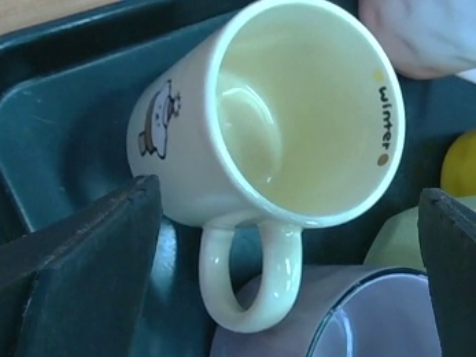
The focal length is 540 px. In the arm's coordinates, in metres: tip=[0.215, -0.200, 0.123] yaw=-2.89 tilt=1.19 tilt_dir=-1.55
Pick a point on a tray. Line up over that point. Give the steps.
Tray: at (36, 106)
Going straight down, the gripper lands at: (249, 200)
Error right in the picture ≈ -0.060 m
Error up in the picture ≈ 0.041 m
Picture right, in the arm's axes = (cos(yaw), sin(yaw)) = (cos(-2.89), sin(-2.89)) = (-0.969, -0.249)
Picture up, in the arm's axes = (-sin(yaw), cos(yaw)) = (0.249, -0.969)
Move = error right × picture right + error up × picture up = -0.060 × (-0.969, -0.249) + 0.041 × (0.249, -0.969) = (0.068, -0.025) m
Goal = tip + move = (0.215, -0.200) + (0.068, -0.025) = (0.283, -0.225) m
Length of the move = √(0.068² + (-0.025)²) = 0.072 m
Lined up before the move (within 0.02 m)? 0.072 ≥ 0.02, so no
